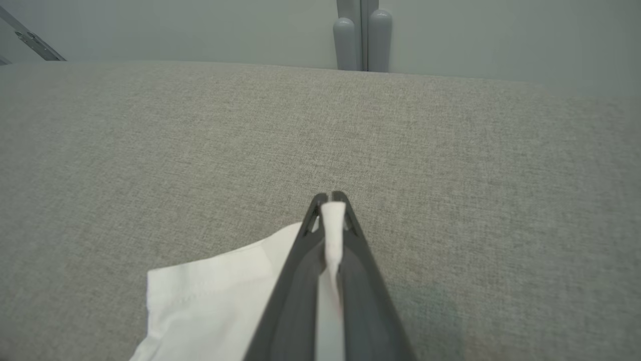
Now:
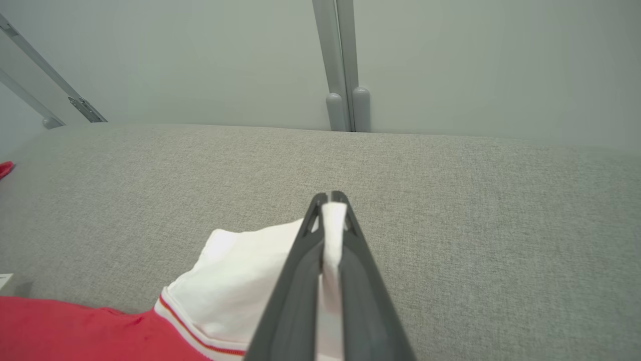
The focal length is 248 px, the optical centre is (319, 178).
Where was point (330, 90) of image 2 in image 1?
[340, 14]
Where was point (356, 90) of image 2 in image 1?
[375, 14]
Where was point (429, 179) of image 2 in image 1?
[528, 160]
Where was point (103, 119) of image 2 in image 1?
[60, 57]
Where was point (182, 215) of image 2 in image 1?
[117, 212]
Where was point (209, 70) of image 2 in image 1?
out of view
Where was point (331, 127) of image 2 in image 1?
[338, 65]
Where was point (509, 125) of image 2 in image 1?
[568, 68]
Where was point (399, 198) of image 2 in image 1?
[480, 195]
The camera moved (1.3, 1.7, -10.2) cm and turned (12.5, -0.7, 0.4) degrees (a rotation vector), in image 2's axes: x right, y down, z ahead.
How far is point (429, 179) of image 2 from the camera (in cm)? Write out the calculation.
Match in image 1: (528, 160)
Lens distortion: small
Corrected for the turn = (528, 160) rotated by (-12.5, 0.7, -0.4) degrees = (535, 213)
Shift in x = 535 - 429 = 106 px
Pixels from centre = 535 - 319 = 216 px
Depth = (focal length · move right - pixels from centre · move ahead) / shift = (248 · 1.3 - 216 · (-10.2)) / 106 = (322.4 - (-2203.2)) / 106 = 2525.6 / 106 = 23.8 cm
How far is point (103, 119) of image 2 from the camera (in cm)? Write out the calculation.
Match in image 1: (60, 57)
Lens distortion: too large to triangulate
Depth ≈ 91.4 cm
